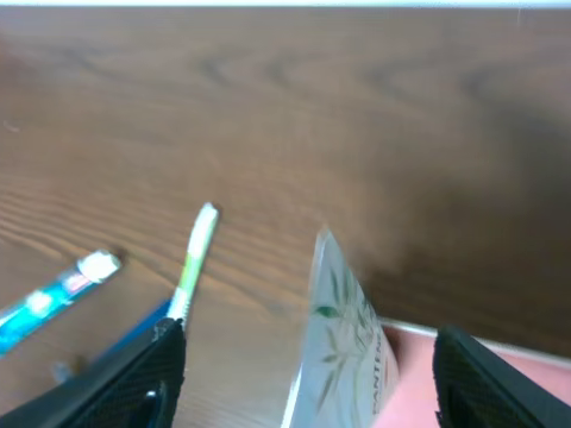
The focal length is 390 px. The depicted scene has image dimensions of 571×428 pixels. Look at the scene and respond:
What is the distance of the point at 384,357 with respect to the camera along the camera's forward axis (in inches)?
7.07

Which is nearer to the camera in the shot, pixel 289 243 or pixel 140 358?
pixel 140 358

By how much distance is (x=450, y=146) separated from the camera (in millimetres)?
339

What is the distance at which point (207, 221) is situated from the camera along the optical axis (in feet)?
1.213

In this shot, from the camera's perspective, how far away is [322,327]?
0.113 m

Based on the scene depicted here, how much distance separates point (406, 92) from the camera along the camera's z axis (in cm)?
37.2

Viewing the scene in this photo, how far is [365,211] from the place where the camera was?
1.106 ft

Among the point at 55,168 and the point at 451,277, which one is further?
the point at 55,168

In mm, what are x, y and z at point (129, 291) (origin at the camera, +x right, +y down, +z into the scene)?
(-146, 73, 368)

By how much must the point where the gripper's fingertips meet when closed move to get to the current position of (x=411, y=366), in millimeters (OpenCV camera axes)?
(88, 78, 185)

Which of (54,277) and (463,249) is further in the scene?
(54,277)

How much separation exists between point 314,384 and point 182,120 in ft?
1.237

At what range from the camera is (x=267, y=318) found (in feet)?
1.066

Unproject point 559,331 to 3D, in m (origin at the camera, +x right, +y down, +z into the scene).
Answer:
(0.196, 0.084, 0.264)

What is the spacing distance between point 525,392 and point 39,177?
0.514 m

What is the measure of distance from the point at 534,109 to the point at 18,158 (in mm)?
563

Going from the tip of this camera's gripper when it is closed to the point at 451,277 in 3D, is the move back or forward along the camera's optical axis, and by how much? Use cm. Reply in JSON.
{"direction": "forward", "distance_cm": 20.2}

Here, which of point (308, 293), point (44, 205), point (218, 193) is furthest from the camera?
point (44, 205)

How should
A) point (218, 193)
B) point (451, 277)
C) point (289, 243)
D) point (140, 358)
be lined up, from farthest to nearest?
point (218, 193)
point (289, 243)
point (451, 277)
point (140, 358)

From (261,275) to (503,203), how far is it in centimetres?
21.3

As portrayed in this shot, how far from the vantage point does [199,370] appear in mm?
323

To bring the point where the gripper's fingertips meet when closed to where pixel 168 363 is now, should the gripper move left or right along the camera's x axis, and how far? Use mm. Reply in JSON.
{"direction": "left", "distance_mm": 31}

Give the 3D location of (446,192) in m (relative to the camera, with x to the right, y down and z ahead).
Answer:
(0.138, -0.019, 0.324)

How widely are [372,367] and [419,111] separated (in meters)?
0.275

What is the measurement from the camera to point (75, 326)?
36.8 centimetres

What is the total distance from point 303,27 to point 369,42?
81 mm

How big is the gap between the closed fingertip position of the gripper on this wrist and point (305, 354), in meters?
0.010
